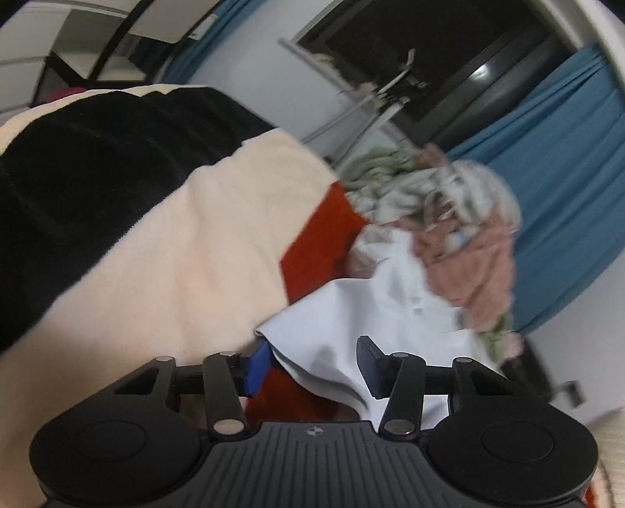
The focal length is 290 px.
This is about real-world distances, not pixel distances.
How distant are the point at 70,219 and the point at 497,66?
1.88 metres

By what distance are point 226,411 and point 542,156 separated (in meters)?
1.77

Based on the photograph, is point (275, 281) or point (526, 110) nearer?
point (275, 281)

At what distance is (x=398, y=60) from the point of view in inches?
47.07

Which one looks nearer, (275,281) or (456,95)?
(275,281)

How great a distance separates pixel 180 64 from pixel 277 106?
587 millimetres

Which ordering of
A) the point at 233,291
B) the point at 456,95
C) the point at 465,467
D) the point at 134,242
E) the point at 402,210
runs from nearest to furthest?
1. the point at 465,467
2. the point at 134,242
3. the point at 233,291
4. the point at 402,210
5. the point at 456,95

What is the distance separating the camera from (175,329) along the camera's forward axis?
11.5 cm

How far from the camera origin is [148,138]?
0.512ft

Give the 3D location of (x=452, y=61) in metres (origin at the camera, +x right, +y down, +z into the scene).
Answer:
(0.741, -1.149, 1.137)

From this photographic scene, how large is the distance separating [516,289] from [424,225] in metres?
1.07

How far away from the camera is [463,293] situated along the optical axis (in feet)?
2.96

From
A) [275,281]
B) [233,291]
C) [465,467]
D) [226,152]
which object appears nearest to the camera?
[465,467]

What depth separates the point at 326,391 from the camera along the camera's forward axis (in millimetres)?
146

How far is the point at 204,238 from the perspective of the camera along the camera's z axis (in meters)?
0.16

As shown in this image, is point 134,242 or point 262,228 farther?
point 262,228

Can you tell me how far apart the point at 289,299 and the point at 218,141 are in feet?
0.52

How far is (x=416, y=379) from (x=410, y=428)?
2.5 centimetres

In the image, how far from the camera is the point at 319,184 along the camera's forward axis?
0.34 metres

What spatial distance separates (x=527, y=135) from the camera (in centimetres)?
108.7

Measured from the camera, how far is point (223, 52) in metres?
1.15

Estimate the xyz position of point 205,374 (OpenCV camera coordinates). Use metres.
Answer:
(-0.035, 0.032, 0.086)

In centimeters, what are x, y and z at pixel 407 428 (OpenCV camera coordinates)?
(2.2, 3.7, 6.1)
